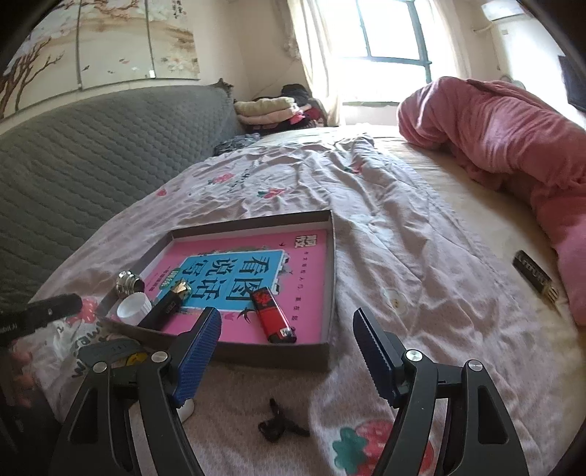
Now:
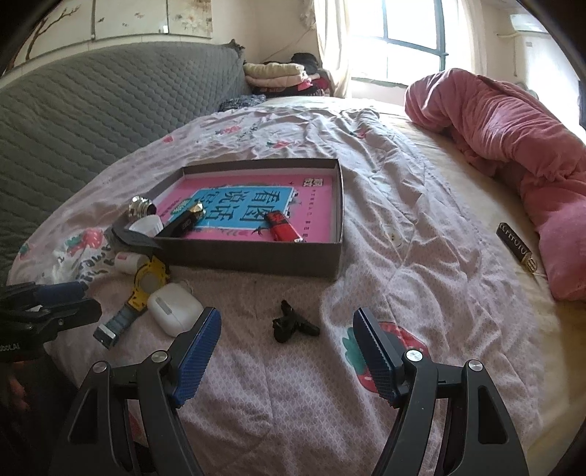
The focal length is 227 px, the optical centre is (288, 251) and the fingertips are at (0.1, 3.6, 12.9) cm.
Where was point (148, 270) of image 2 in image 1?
[136, 358]
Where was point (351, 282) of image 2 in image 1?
[343, 380]
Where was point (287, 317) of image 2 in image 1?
[275, 418]
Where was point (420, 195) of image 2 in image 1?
[425, 242]
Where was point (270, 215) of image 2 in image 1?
[256, 294]
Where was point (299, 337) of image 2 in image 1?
[288, 437]
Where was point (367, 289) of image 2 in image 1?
[363, 386]
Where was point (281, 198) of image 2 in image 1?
[270, 267]
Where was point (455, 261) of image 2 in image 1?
[468, 324]
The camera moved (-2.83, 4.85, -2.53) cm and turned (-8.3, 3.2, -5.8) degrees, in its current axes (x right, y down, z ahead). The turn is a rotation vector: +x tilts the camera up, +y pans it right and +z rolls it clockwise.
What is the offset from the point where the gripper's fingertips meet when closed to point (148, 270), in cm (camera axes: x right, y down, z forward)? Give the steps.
Same point in image 1: (136, 358)
Lens distortion: too large to triangulate
Depth ≈ 20.5 cm
Right of the camera ≈ -14.8 cm
Down from the camera ≈ 2.0 cm
Offset = (right, down, depth) - fingertips = (-14.8, 2.0, 20.5) - (0.1, 3.6, 12.9) = (-14.9, -1.6, 7.6) cm
Between the fingers? no
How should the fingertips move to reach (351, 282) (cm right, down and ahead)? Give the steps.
Same point in image 1: (343, 380)
Lens distortion: too large to triangulate
Depth ≈ 18.4 cm
Right of the camera = (x - centre x) × depth / focal length = (351 - 288) × 18.4 / 227 = 5.1 cm
Down from the camera = (y - centre y) × depth / focal length = (282 - 251) × 18.4 / 227 = 2.5 cm
Offset = (right, down, depth) - fingertips = (5.1, 2.5, 18.4) - (0.1, 3.6, 12.9) = (5.0, -1.1, 5.5) cm
Between the fingers? no
